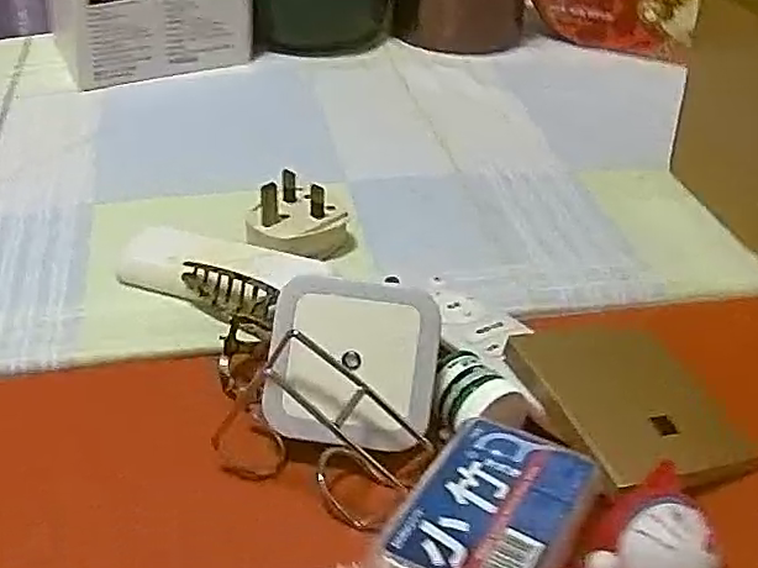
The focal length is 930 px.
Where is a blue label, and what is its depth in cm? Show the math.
Pixel: (498, 499)
Opposite edges: (432, 470), (550, 547)
Size in the image = √((550 - 432)² + (547 - 470)²) = 141 px
Physical size ≈ 5.1 cm
Distance = focal length × physical size / size in the image = 930 × 5.1 / 141 = 33.6 cm
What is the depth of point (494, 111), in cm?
61.8
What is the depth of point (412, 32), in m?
0.71
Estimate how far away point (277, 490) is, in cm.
36.1
